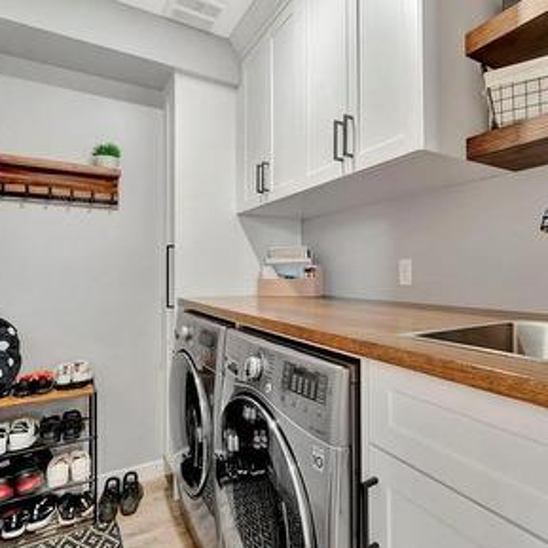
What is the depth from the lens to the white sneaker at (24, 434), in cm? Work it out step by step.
Edge pixels: (22, 417), (22, 450)
True span across the view ≈ 14.5 cm
Apparent span = 450 - 417 = 33 px
Focal length ≈ 390 px
Depth = focal length · true span / apparent span = 390 · 14.5 / 33 = 171.4 cm
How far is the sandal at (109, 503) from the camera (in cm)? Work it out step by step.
Edge pixels: (109, 477), (107, 524)
True span across the view ≈ 22.8 cm
Apparent span = √((109 - 107)² + (524 - 477)²) = 47 px
Depth = focal length · true span / apparent span = 390 · 22.8 / 47 = 189.2 cm
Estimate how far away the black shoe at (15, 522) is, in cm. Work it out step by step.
Edge pixels: (14, 510), (14, 539)
True span across the view ≈ 12.5 cm
Apparent span = 539 - 510 = 29 px
Depth = focal length · true span / apparent span = 390 · 12.5 / 29 = 168.1 cm
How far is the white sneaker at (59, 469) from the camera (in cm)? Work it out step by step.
Edge pixels: (58, 454), (58, 487)
True span across the view ≈ 15.3 cm
Apparent span = 487 - 454 = 33 px
Depth = focal length · true span / apparent span = 390 · 15.3 / 33 = 180.8 cm
